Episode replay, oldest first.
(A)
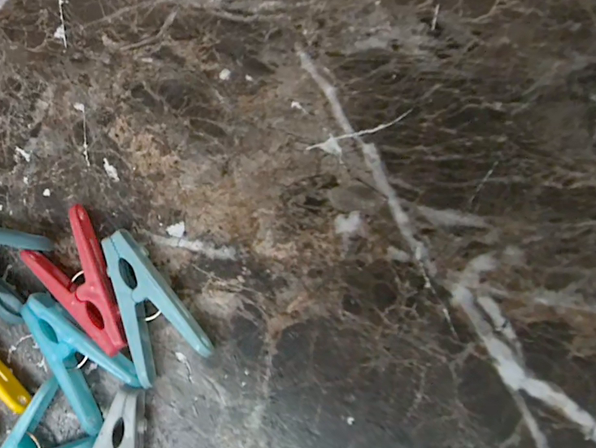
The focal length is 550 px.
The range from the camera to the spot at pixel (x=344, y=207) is 209 mm.
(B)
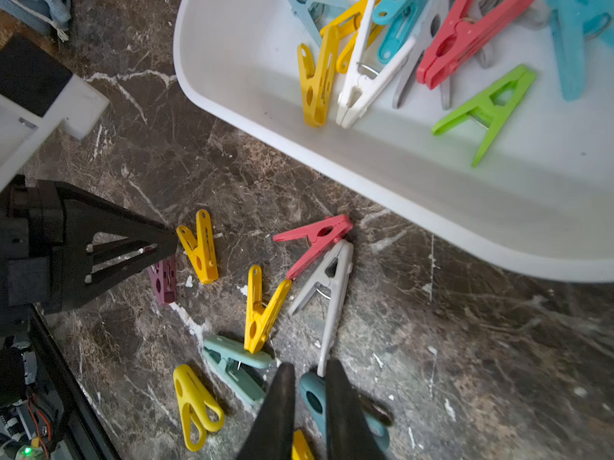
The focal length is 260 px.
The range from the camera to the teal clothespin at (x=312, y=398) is 162 mm.
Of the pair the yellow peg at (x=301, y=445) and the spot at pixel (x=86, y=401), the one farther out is the spot at pixel (x=86, y=401).
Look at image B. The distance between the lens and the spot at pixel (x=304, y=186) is 186 mm.
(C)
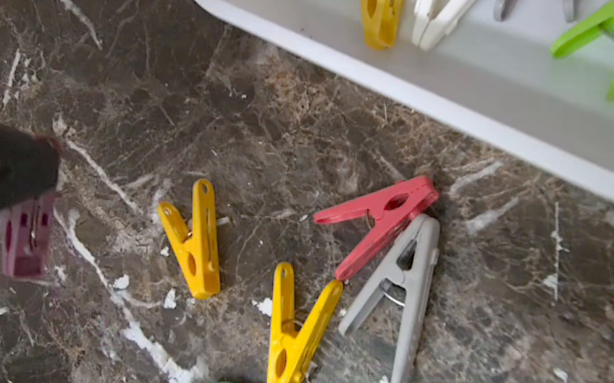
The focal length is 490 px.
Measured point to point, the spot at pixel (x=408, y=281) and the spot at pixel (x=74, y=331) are 216 mm apart.
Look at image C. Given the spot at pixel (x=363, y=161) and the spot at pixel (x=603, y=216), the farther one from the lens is the spot at pixel (x=363, y=161).
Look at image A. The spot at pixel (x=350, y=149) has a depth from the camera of 209 mm.
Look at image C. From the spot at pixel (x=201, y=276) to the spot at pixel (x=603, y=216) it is 181 mm.
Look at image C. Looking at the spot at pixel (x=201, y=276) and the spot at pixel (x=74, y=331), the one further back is the spot at pixel (x=74, y=331).
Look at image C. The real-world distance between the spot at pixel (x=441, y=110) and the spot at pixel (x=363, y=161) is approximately 87 mm.
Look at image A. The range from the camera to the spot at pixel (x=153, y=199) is 211 mm.
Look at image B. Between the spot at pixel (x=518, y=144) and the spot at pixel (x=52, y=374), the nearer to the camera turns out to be the spot at pixel (x=518, y=144).
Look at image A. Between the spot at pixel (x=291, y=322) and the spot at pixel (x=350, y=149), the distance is 61 mm.
